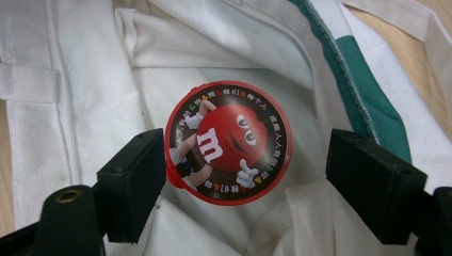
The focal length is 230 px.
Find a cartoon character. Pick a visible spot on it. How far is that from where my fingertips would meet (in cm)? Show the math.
Where the fingertips would meet: at (244, 141), depth ≈ 11.2 cm
Cartoon character: at (228, 140), depth ≈ 11.3 cm
Forward = object depth - fingertip depth = 11.3 - 11.2 = 0.1 cm
Right of the fingertips ≈ -0.7 cm
Down from the fingertips ≈ 0.0 cm
Distance = sqrt(forward^2 + right^2 + down^2) = sqrt(0.1^2 + (-0.7)^2 + 0.0^2) = 0.7 cm
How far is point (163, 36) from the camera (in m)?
0.18
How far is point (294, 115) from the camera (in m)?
0.20
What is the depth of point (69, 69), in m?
0.17
